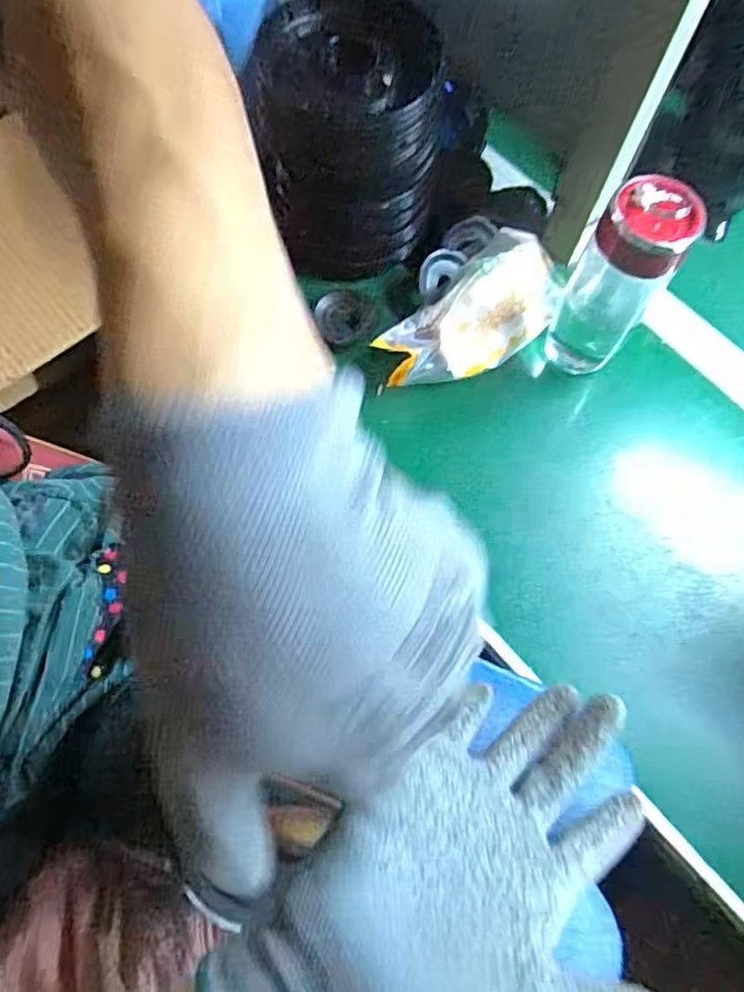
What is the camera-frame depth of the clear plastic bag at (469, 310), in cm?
58.5
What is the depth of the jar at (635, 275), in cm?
53.6
